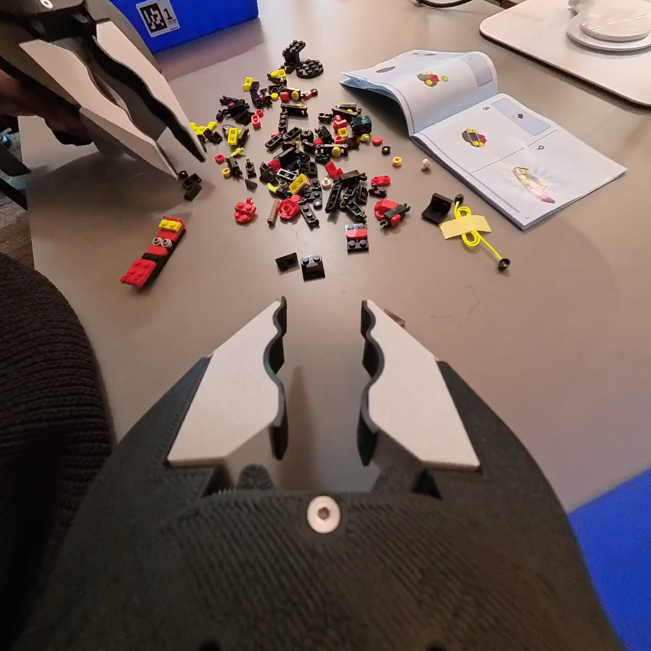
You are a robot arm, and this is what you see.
Is the white tray @ [563, 60] less than 200 mm out from the lens? (yes/no) no
How far apart are the open instruction booklet @ [493, 134] and the white tray @ [563, 60] in real space, point to point? A rough figure will do. 141 mm
Compute the norm of the vector from the blue box @ [197, 14] to pixel [628, 492]. A rough figure will do. 622 mm
please estimate depth for the blue box @ [197, 14]
A rough figure will do. 359 mm
Estimate depth: pixel [455, 530]. A rough figure will do. 48 mm
